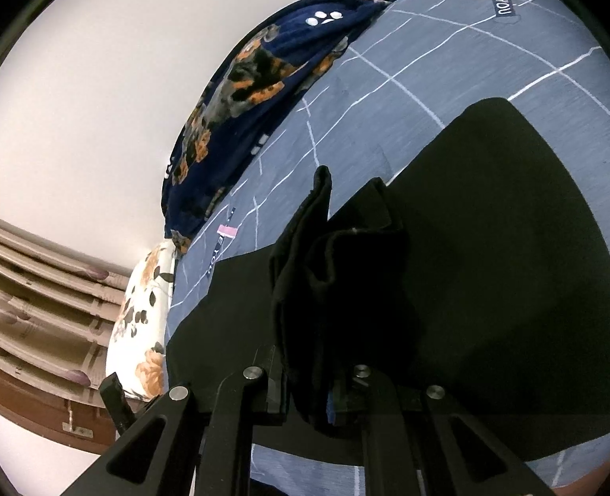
camera-nearest of the surface at <195, 272> and the surface at <320, 346> ... the surface at <320, 346>
the surface at <153, 317> depth (from camera) ... 64.9 centimeters
the surface at <505, 236> depth ... 8.3 centimeters
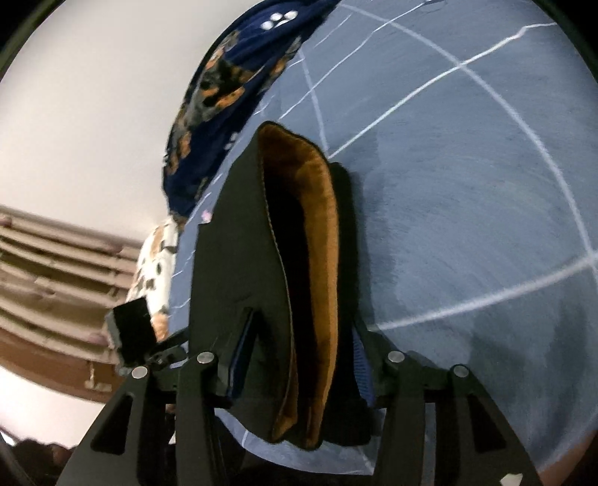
camera-nearest of the surface at <452, 132> and the surface at <345, 106> ... the surface at <452, 132>
the surface at <241, 430> depth (from camera) ... 17.3 centimeters
the surface at <330, 112> depth ... 17.2 centimeters
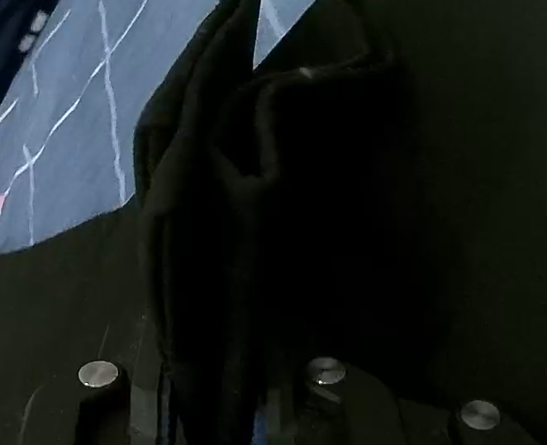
camera-nearest of the surface at <84, 227> and the surface at <388, 42> ... the surface at <388, 42>
the surface at <392, 14> depth (from camera) ... 13.9 centimeters
the surface at <438, 175> depth ... 12.2 centimeters
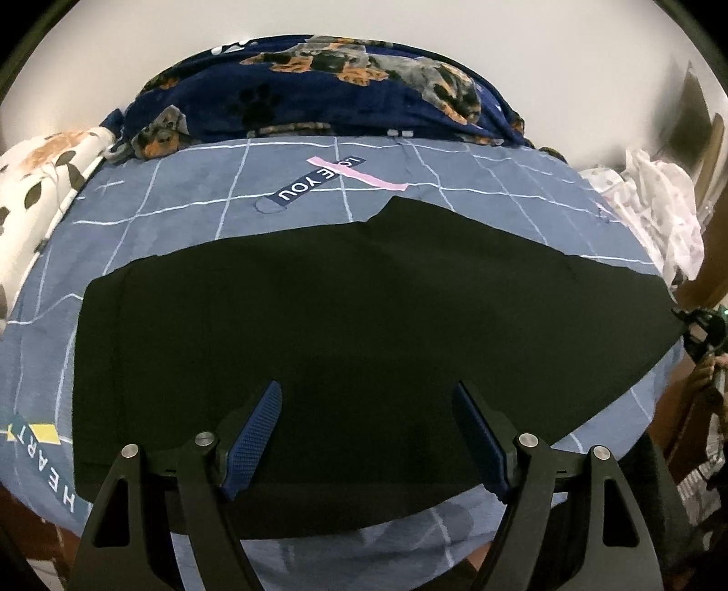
camera-nearest of the surface at <403, 128> and the surface at <437, 197> ... the surface at <437, 197>
the surface at <150, 200> depth (from camera) ... 23.6 centimeters
the surface at <158, 219> depth ... 22.2 centimeters
